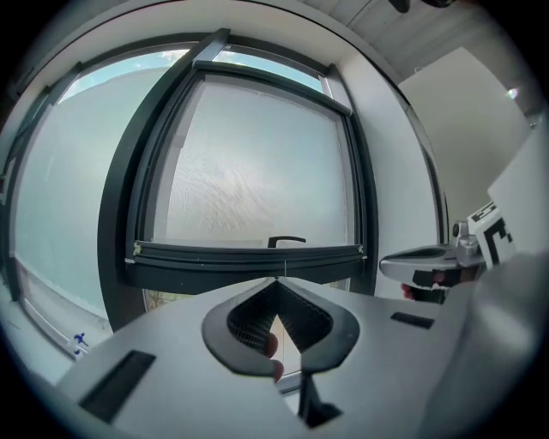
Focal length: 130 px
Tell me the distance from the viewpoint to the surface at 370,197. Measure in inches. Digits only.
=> 19.9
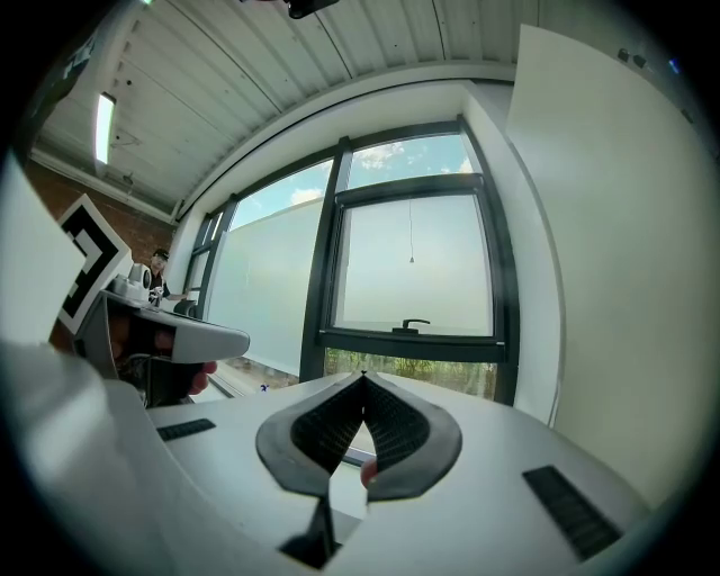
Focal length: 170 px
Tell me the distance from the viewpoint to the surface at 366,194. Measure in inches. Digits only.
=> 35.9
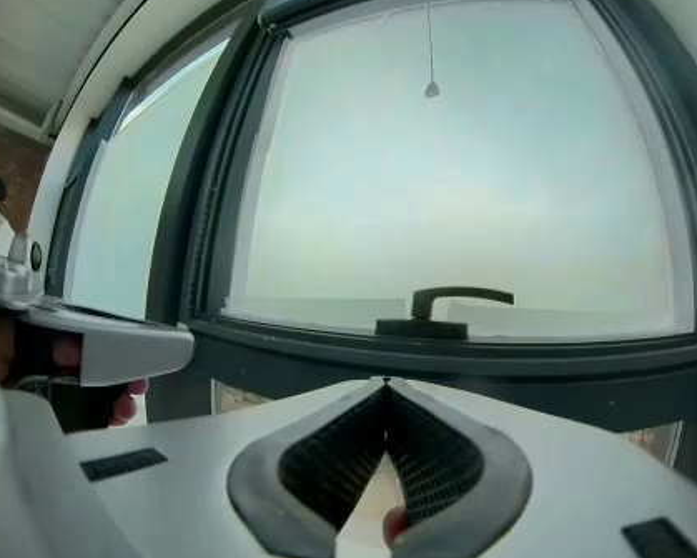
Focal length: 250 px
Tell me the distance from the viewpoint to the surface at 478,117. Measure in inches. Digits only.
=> 12.9
